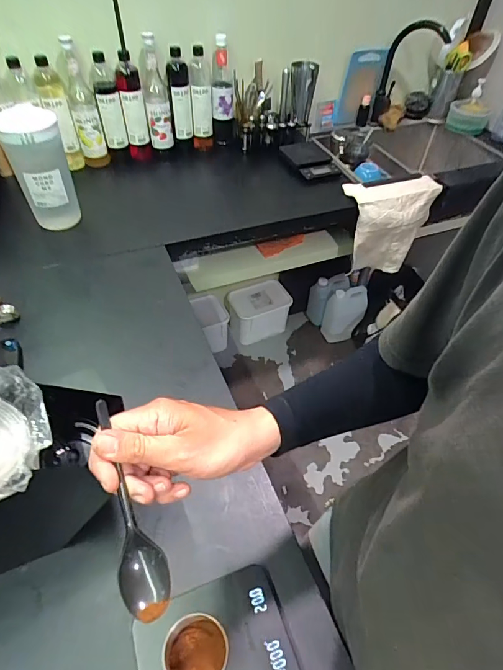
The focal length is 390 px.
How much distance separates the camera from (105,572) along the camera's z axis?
1.571 feet

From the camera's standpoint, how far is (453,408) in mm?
248

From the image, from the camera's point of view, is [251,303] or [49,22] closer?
[49,22]

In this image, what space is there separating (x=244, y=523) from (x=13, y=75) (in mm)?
1110

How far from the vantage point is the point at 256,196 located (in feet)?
3.664

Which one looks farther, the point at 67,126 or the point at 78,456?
the point at 67,126

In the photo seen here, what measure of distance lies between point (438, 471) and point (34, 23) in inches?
44.89

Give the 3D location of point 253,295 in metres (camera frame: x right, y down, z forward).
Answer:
(0.007, -0.187, 1.848)

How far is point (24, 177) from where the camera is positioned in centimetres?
82.7

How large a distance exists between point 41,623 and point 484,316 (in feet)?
1.830

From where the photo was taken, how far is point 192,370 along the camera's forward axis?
0.704m

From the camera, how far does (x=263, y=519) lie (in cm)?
54.2

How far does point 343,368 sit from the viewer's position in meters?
0.385

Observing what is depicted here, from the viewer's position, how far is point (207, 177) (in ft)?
3.696

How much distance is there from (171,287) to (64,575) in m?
0.543

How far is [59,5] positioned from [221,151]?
1.709 ft

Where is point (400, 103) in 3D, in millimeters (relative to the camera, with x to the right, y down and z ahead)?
(564, -878, 1478)

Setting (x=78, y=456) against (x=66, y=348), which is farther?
(x=66, y=348)

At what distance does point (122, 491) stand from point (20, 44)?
106.2 centimetres

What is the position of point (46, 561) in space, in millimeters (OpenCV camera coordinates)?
(-255, 281, 484)

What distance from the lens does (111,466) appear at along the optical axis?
0.280 meters

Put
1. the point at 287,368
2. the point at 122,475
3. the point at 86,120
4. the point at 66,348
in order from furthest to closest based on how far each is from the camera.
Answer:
1. the point at 287,368
2. the point at 86,120
3. the point at 66,348
4. the point at 122,475

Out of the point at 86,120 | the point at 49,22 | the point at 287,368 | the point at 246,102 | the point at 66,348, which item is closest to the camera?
the point at 66,348
